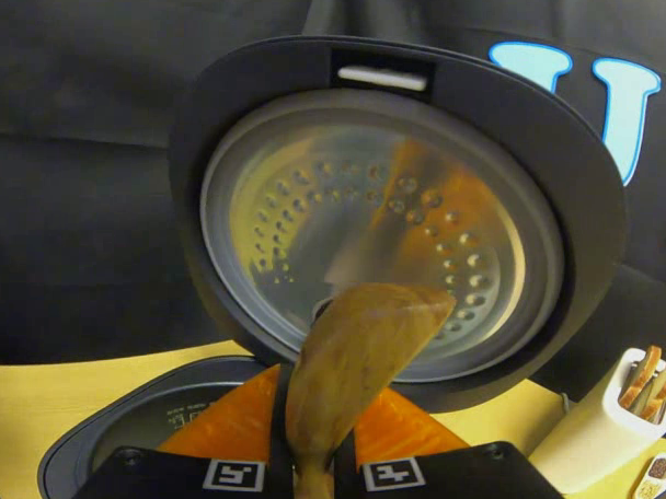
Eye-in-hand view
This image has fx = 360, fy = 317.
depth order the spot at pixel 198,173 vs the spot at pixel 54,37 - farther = spot at pixel 54,37
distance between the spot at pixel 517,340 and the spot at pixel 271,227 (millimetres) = 158
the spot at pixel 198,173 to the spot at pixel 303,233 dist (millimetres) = 75
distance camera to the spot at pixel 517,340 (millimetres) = 162
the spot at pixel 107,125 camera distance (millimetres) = 665
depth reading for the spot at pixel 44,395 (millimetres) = 266
